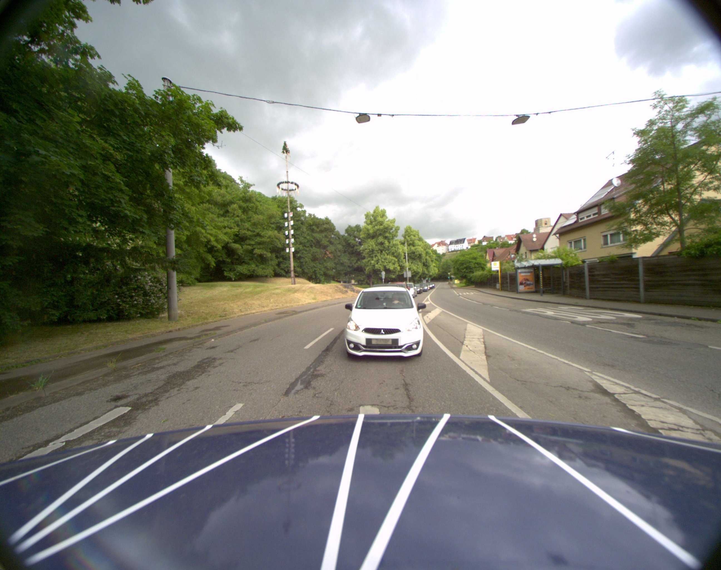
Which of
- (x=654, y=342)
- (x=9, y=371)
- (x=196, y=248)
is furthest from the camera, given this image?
(x=196, y=248)

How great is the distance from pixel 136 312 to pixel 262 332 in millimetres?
5613

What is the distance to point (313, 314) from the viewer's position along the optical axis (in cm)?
1444

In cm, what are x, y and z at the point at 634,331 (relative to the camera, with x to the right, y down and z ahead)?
(817, 130, 759)

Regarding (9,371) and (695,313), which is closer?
(9,371)

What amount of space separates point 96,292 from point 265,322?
533 centimetres

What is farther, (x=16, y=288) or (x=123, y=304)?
(x=123, y=304)

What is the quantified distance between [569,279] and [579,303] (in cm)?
485

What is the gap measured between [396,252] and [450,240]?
32.0 ft

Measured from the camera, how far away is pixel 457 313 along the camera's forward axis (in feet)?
43.8

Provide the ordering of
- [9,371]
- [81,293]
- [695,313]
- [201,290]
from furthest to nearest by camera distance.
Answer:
1. [201,290]
2. [695,313]
3. [81,293]
4. [9,371]

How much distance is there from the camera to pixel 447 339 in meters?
7.42

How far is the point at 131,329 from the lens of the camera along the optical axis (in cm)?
917

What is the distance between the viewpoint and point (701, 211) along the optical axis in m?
10.3

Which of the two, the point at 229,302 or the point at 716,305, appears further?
the point at 229,302

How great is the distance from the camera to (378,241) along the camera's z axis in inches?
1744

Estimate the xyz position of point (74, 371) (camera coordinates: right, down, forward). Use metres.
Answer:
(-5.95, 1.72, 5.25)

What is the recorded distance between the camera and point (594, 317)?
33.3 feet

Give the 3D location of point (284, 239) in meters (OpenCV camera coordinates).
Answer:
(-12.32, -7.67, 40.10)

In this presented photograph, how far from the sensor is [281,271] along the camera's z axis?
4429 centimetres

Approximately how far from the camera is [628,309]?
1059 cm

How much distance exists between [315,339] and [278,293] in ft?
54.8

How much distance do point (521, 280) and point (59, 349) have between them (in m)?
27.3
